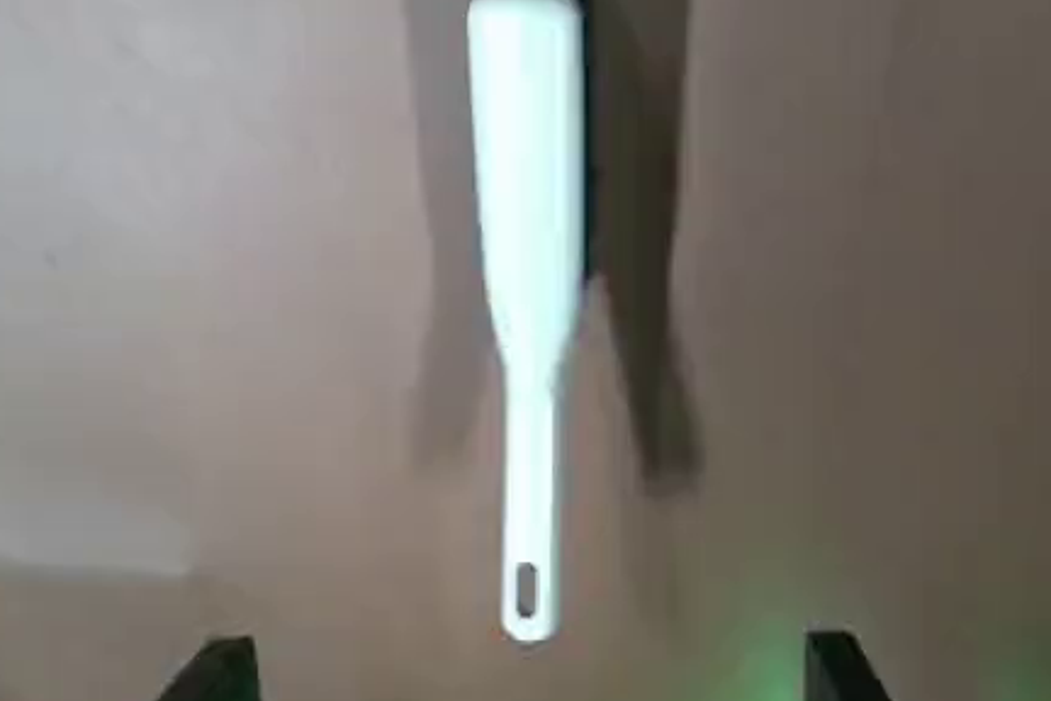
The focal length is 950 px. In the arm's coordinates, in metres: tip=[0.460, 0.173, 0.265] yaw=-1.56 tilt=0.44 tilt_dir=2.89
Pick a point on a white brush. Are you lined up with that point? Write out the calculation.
White brush: pixel (526, 18)
Going straight down, the gripper lands at: (649, 112)
Gap right in the image ≈ -0.038 m
Gap up in the image ≈ 0.049 m
Image right, in the arm's axes = (cos(yaw), sin(yaw)) = (cos(-1.56), sin(-1.56)) = (0.011, -1.000)
Image up, in the arm's axes = (-sin(yaw), cos(yaw)) = (1.000, 0.011)
Move = gap right × image right + gap up × image up = -0.038 × (0.011, -1.000) + 0.049 × (1.000, 0.011) = (0.049, 0.039) m
Goal = tip + move = (0.460, 0.173) + (0.049, 0.039) = (0.509, 0.212) m
Length of the move = √(0.049² + 0.039²) = 0.063 m
Lined up (within 0.02 m)? 0.063 ≥ 0.02, so no
